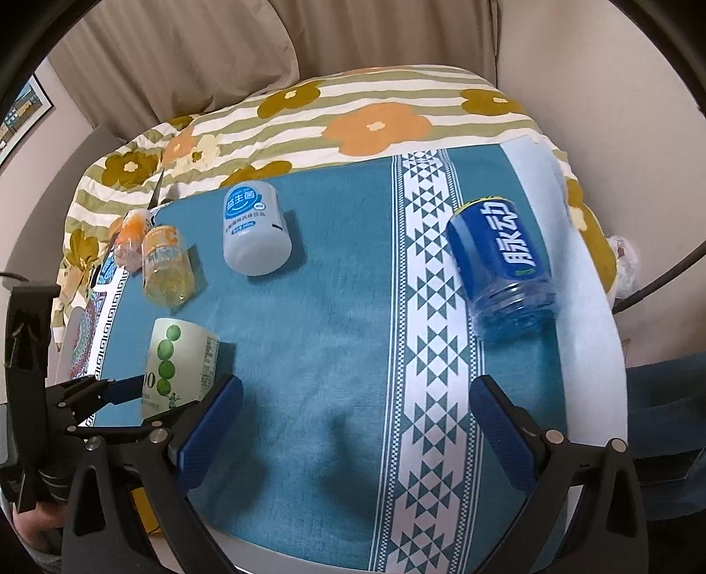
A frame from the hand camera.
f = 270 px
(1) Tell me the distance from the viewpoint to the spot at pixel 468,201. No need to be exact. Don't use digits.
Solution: Twenty-four centimetres
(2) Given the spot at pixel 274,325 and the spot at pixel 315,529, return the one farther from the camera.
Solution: The spot at pixel 274,325
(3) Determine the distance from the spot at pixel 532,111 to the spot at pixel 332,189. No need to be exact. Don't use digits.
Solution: Ninety-nine centimetres
